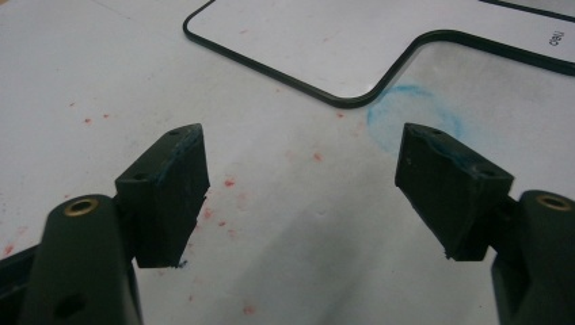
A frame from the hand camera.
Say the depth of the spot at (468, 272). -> 11.1 cm.
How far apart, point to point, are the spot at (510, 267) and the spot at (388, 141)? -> 8.6 cm.
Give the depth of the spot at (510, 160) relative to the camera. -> 13.2 cm.
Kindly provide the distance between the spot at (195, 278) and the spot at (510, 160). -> 14.8 cm.
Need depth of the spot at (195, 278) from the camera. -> 12.4 cm.
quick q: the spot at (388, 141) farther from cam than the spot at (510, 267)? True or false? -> True.
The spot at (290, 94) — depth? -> 17.2 cm.
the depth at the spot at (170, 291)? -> 12.2 cm.
